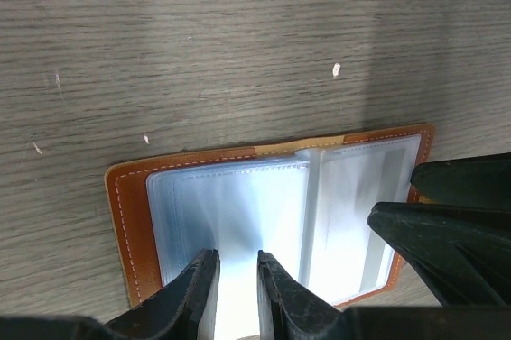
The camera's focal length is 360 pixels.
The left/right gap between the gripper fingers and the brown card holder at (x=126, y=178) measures 1.5 inches to the left.
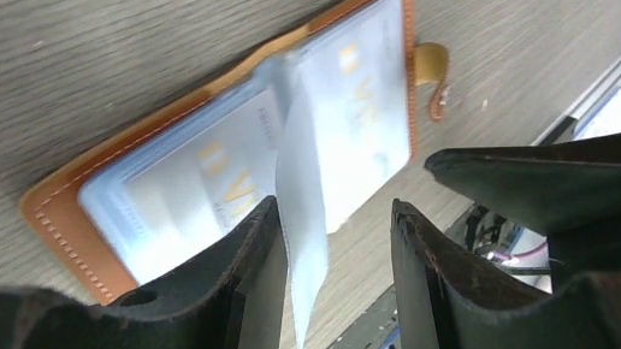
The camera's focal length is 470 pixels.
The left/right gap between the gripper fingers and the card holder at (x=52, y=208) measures 2.9 inches to the left.
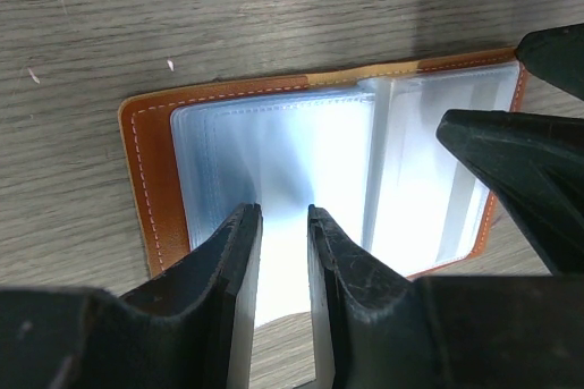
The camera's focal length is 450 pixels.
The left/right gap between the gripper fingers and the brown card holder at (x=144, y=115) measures 1.5 inches to the left.
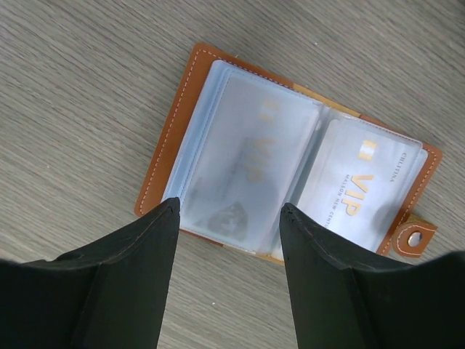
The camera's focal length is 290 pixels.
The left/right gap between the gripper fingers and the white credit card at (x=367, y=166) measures 3.2 inches to the right.
